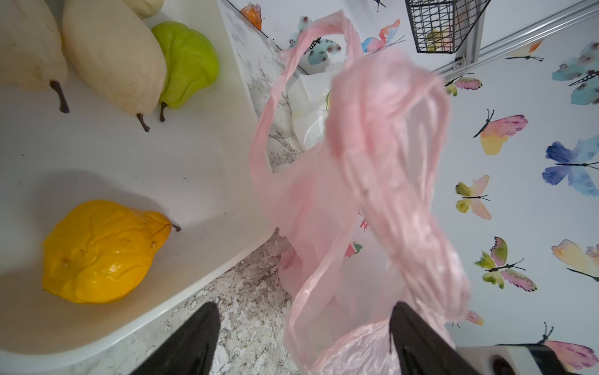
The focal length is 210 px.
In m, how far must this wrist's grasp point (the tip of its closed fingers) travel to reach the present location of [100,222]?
0.16

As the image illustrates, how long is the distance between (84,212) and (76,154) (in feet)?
0.23

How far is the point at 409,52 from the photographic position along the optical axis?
1.998ft

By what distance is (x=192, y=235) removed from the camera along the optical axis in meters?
0.25

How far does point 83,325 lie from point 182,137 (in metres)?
0.20

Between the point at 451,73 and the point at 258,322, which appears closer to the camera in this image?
the point at 258,322

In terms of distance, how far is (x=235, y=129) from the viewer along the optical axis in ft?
0.96

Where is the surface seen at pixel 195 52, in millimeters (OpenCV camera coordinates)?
(-119, -143, 231)

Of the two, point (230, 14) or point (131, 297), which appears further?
point (230, 14)

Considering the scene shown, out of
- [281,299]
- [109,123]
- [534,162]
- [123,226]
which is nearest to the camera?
[123,226]

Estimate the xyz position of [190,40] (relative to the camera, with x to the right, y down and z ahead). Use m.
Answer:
(-0.121, -0.153, 0.227)

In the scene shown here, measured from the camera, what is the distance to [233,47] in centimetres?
27.0

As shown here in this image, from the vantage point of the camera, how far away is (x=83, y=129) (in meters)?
0.19

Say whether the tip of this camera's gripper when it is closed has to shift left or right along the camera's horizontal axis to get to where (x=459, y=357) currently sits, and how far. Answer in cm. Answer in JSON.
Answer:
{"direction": "right", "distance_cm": 4.9}

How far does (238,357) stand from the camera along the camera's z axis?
270mm

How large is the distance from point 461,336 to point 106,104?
947 millimetres

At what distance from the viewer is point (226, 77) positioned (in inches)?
11.03

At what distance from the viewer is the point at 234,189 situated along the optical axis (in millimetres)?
319

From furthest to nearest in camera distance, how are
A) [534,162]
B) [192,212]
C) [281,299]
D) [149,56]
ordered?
1. [534,162]
2. [281,299]
3. [192,212]
4. [149,56]

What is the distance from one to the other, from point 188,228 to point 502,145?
82.2cm

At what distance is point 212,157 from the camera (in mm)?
299

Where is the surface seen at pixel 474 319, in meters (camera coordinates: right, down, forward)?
(0.514, 0.359, 0.626)

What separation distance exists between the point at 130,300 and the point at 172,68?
21.4 cm

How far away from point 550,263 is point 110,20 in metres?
0.93

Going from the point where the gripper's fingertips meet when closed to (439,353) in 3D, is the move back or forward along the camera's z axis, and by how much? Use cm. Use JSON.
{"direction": "back", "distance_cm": 3.0}

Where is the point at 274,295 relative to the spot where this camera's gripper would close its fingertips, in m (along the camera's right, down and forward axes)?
(-0.045, 0.109, 0.249)

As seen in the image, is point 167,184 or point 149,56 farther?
point 167,184
